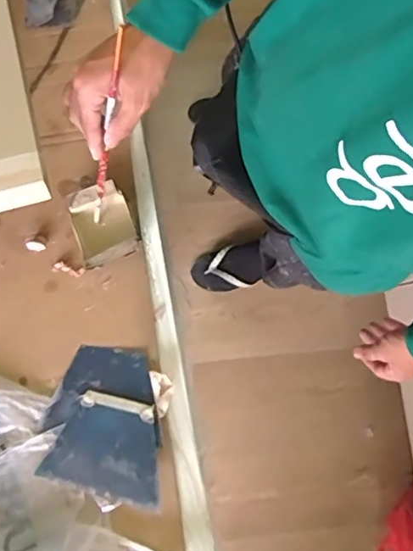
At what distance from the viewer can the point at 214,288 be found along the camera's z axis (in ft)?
4.780

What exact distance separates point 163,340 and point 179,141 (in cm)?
88.2

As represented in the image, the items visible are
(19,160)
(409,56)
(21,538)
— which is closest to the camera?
(409,56)

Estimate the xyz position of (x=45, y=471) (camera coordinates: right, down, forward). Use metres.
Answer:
(-0.179, 0.212, 0.664)

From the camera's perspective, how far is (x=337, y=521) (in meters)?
1.427

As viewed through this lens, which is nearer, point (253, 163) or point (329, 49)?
point (329, 49)

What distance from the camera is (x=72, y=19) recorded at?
715 millimetres

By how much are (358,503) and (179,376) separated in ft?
3.080

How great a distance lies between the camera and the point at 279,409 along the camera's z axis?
1451 millimetres

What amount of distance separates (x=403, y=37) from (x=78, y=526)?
594mm

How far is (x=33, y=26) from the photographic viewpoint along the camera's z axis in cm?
71.3

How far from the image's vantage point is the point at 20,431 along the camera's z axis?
66.6 cm

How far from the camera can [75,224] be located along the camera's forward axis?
683 mm

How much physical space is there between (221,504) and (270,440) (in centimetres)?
18.3

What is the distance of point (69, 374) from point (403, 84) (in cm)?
52.1

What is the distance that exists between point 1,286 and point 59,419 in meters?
0.172

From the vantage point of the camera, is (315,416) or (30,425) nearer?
(30,425)

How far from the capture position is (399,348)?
0.683m

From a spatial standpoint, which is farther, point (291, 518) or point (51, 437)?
point (291, 518)

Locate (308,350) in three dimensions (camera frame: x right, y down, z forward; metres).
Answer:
(0.262, 0.182, 1.455)

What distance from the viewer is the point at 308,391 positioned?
1451 millimetres

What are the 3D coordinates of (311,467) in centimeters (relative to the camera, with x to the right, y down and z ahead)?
(25.7, 45.3, 143.8)

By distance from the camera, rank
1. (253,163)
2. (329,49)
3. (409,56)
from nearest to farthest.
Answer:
(409,56) → (329,49) → (253,163)
